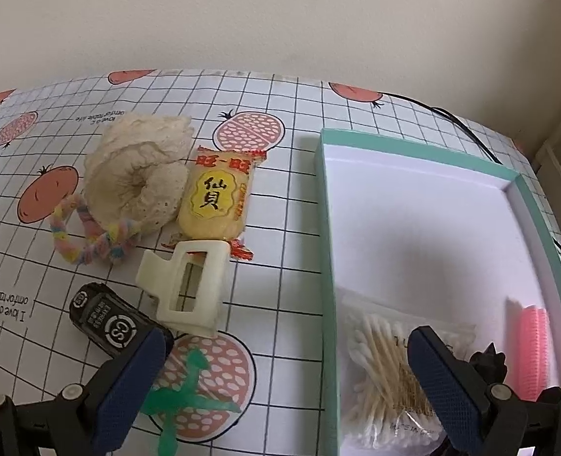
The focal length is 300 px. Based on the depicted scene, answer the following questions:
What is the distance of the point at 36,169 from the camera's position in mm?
227

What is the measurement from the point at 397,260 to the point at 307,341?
8.7 cm

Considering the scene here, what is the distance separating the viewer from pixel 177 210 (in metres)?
0.199

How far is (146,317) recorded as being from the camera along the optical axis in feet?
0.499

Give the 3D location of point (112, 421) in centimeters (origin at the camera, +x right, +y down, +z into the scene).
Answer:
(-4.5, 5.1, 6.0)

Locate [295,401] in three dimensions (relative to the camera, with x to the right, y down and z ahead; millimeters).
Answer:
(8, 96, 149)

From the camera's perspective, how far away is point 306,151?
25.9 centimetres

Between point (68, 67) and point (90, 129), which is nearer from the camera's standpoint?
point (90, 129)

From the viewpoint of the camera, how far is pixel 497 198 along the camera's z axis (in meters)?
0.256

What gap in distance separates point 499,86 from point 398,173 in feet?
0.909

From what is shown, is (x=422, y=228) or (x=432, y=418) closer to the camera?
(x=432, y=418)

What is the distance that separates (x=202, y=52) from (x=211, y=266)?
330 millimetres

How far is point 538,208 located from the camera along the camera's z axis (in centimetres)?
22.0

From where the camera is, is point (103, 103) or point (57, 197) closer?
point (57, 197)

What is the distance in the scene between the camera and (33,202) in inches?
8.06

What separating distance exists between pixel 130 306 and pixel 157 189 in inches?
3.12

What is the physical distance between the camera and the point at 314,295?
0.610ft

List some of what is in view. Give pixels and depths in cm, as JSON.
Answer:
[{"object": "green plastic dinosaur", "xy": [183, 398], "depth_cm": 13.7}, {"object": "yellow rice-cracker packet", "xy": [217, 201], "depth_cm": 18.7}, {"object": "counter", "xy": [278, 119], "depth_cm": 28.4}, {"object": "cream fluffy scrunchie", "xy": [138, 171], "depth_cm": 20.4}]
